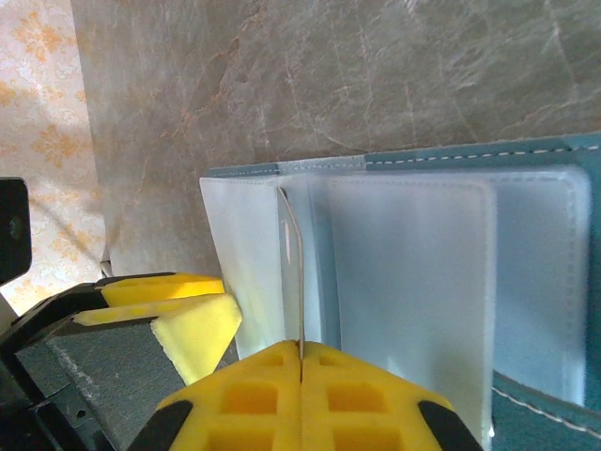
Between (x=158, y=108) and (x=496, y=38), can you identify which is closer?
(x=496, y=38)

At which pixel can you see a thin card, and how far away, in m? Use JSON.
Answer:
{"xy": [293, 273], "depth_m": 0.122}

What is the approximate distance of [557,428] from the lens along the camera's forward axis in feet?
0.23

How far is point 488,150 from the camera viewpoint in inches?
3.00

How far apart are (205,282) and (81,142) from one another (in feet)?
1.53

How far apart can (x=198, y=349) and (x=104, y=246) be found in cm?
51.6

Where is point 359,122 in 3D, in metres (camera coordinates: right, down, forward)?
(0.015, -0.028, 0.104)

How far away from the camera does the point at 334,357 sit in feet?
0.27

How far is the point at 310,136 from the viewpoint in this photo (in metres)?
0.12

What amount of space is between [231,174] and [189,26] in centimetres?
7.9

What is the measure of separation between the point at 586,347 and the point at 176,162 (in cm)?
21.8

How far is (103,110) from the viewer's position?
376 millimetres

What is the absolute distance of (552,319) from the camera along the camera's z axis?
0.215ft

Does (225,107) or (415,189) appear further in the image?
(225,107)

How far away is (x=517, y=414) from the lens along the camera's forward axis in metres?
0.07

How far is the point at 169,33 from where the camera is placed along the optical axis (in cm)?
20.4

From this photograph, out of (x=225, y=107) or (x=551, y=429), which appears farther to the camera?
(x=225, y=107)

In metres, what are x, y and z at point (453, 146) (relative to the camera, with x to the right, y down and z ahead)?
(0.034, -0.017, 0.082)
